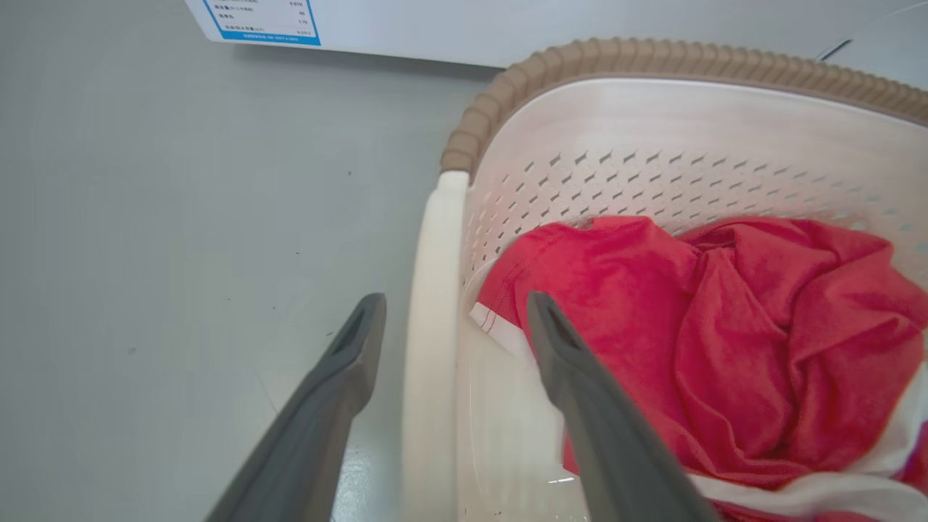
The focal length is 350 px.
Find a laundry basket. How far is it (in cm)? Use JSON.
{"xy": [687, 135], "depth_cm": 15.2}
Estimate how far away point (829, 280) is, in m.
0.162
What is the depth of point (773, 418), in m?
0.161
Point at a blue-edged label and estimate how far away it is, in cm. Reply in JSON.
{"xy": [252, 20], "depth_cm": 20.7}
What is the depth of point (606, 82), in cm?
12.4
